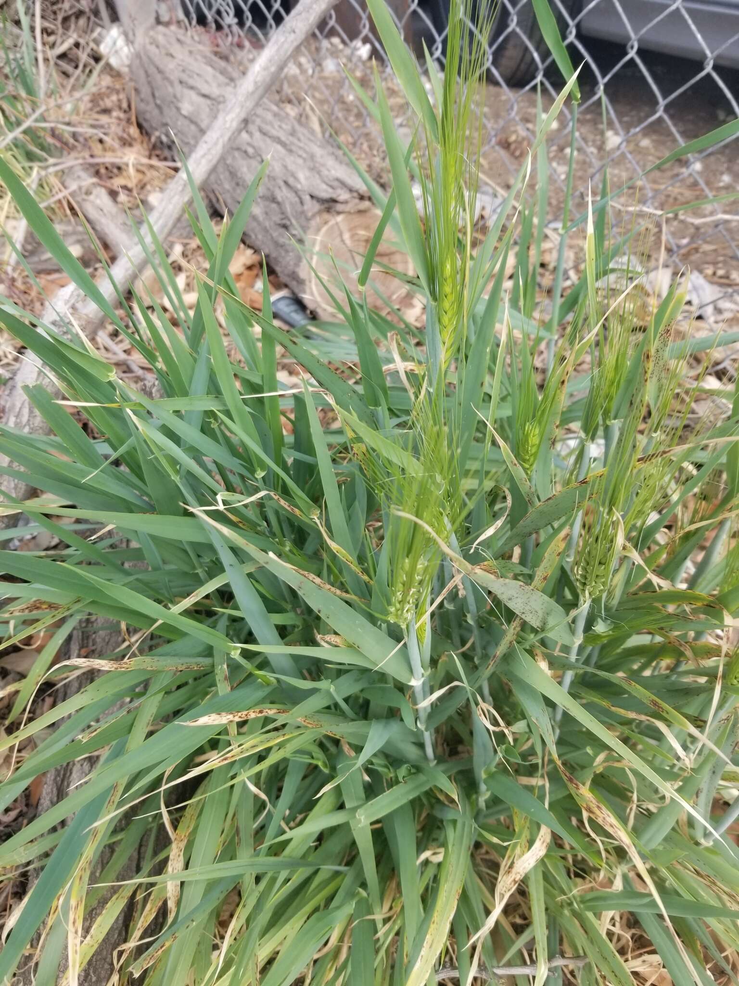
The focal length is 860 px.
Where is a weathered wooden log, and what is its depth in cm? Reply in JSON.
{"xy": [261, 136], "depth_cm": 122.5}
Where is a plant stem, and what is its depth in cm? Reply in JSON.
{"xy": [420, 690], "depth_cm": 57.5}
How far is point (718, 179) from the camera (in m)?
1.389
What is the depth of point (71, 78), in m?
1.512
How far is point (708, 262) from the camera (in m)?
1.255
